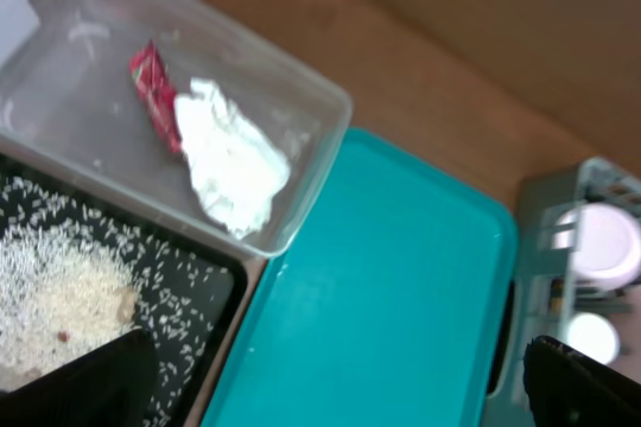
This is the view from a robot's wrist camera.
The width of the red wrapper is 33 millimetres.
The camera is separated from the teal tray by 444 millimetres.
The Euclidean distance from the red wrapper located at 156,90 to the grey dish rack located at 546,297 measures 496 millimetres.
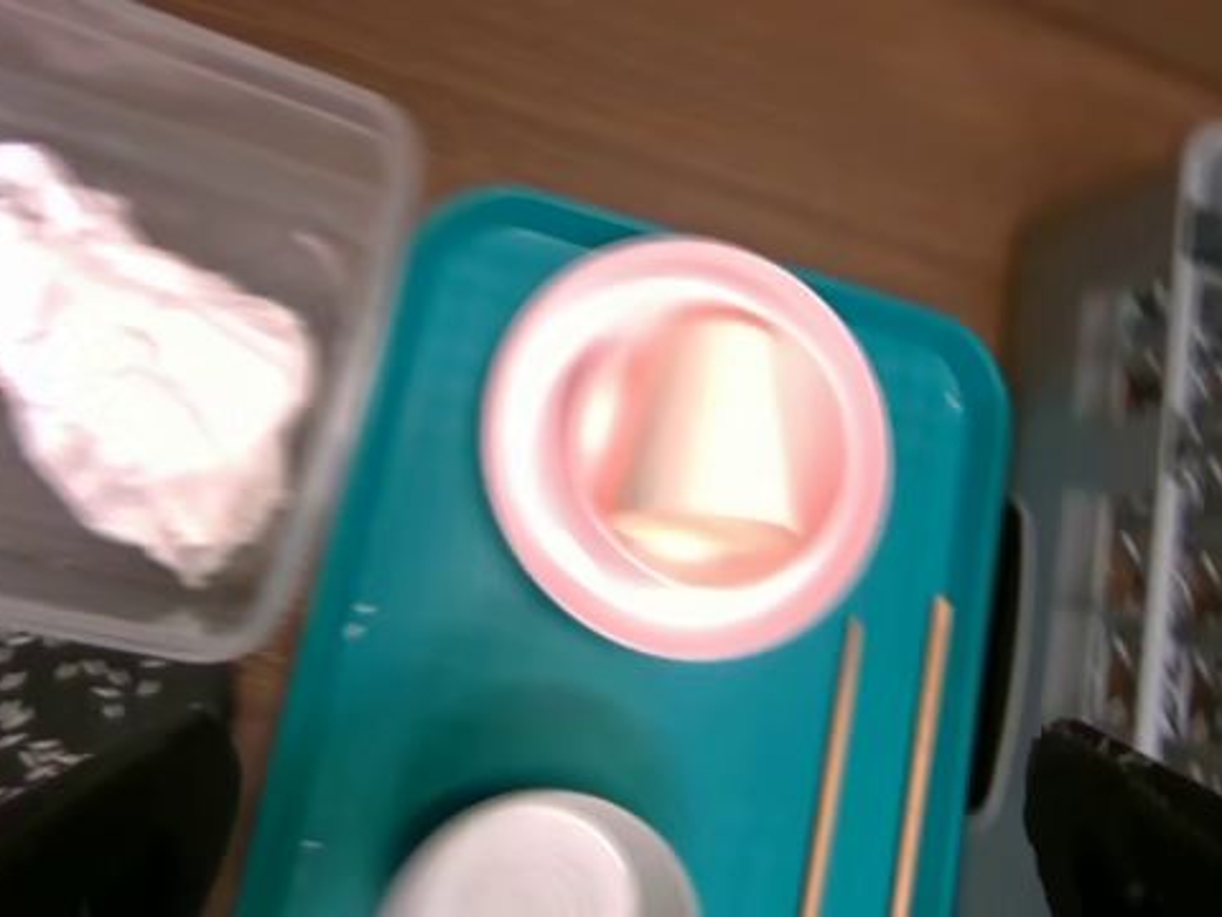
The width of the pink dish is 187 millimetres.
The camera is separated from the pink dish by 383 millimetres.
